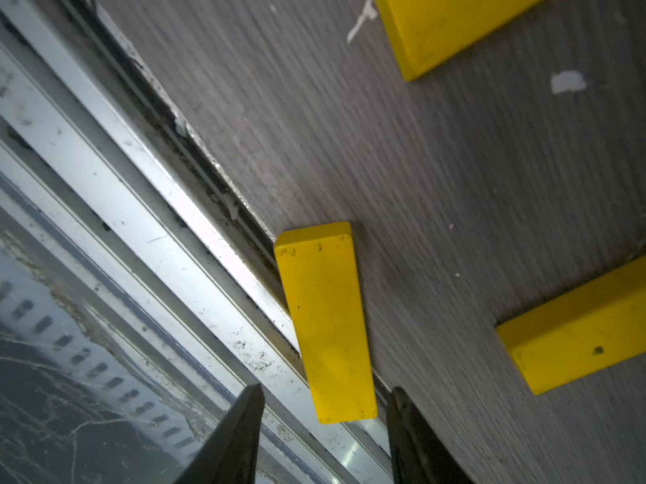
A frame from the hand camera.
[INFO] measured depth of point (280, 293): 12.9 cm
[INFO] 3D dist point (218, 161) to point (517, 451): 20.9 cm
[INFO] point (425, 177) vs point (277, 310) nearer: Point (425, 177)
